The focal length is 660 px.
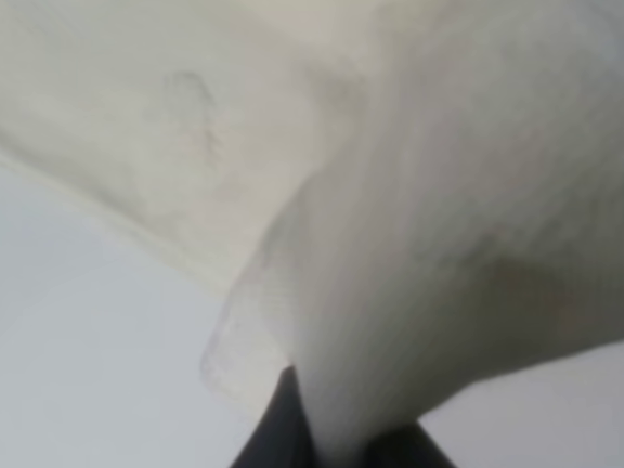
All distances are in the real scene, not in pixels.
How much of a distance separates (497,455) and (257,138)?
0.111 m

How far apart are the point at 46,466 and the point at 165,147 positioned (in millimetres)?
113

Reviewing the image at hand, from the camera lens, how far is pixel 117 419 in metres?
0.204

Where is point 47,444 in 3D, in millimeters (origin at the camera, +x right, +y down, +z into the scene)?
(-84, 67, 211)

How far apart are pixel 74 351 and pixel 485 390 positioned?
0.121 m

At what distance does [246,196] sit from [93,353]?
6.9 centimetres

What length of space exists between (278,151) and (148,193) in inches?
1.53

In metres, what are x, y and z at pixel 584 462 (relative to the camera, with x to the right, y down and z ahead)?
(0.075, 0.063, 0.186)

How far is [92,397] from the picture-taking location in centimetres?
20.3

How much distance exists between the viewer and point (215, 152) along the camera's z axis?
0.178 m

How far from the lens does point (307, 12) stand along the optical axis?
0.551ft

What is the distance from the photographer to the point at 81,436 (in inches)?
8.17

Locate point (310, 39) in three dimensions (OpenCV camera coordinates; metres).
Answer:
(0.000, -0.050, 0.170)

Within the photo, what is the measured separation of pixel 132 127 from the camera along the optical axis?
0.594ft

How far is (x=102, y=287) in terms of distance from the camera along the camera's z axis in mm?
193

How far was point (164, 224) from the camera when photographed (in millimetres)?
186

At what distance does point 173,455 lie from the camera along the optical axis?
8.01 inches
